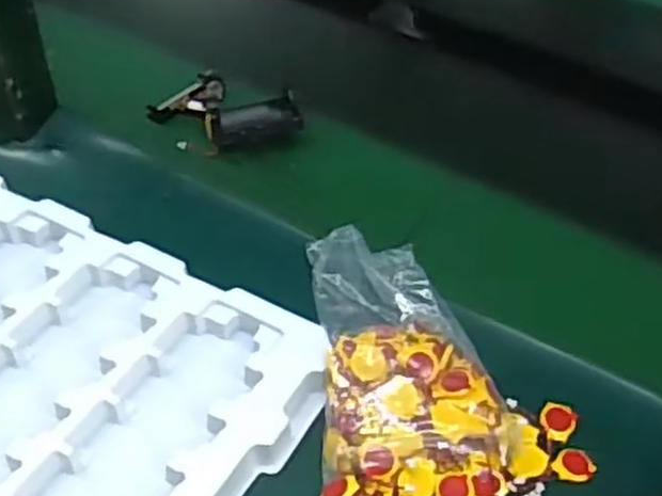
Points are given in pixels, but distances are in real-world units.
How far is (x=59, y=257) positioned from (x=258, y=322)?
5.48 inches

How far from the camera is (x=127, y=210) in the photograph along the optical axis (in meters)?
0.566

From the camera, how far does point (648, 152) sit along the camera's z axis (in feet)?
4.319

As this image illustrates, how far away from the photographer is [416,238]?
1.898ft

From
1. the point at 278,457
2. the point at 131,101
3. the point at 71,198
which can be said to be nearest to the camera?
the point at 278,457

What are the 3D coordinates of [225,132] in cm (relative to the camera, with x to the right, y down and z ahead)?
(-7.9, -8.6, 63.0)

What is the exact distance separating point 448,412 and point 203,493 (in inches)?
5.40

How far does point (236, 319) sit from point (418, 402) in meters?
0.131

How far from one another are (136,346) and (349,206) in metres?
0.183

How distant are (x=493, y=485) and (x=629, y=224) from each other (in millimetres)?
1041

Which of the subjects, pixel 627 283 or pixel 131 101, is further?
pixel 131 101

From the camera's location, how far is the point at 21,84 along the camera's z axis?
594mm

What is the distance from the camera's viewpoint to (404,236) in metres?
0.576

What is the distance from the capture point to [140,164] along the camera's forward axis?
615mm

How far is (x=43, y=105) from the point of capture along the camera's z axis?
0.616 metres

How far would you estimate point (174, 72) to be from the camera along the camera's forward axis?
0.724m

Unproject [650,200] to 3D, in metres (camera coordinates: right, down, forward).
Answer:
(0.521, -0.077, 1.329)

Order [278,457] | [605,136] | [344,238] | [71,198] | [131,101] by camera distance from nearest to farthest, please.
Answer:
[278,457]
[344,238]
[71,198]
[131,101]
[605,136]

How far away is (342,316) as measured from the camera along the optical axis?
48.7 centimetres

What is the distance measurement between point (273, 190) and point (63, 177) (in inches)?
5.90

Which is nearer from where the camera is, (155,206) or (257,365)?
(257,365)

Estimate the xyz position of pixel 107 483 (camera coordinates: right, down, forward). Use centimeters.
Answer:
(-12.3, 13.0, 44.3)

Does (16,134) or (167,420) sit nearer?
(167,420)
